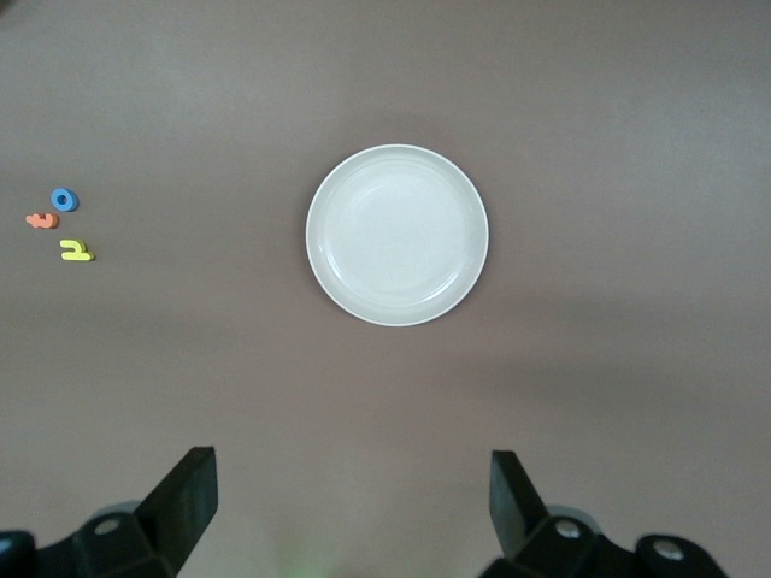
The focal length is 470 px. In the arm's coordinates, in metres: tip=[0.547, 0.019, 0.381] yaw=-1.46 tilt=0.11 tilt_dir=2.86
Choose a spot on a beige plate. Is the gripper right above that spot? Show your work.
Beige plate: pixel (396, 235)
Spot straight below the gripper: (389, 271)
Gap right in the image ≈ 0.009 m
Gap up in the image ≈ 0.040 m
Image right, in the arm's axes = (cos(yaw), sin(yaw)) = (cos(-1.46), sin(-1.46)) = (0.111, -0.994)
Image up, in the arm's axes = (-sin(yaw), cos(yaw)) = (0.994, 0.111)
Move = gap right × image right + gap up × image up = 0.009 × (0.111, -0.994) + 0.040 × (0.994, 0.111) = (0.041, -0.005) m
Goal = tip + move = (0.547, 0.019) + (0.041, -0.005) = (0.588, 0.014) m
Length of the move = √(0.041² + (-0.005)²) = 0.041 m
Lined up (within 0.02 m)? 0.041 ≥ 0.02, so no
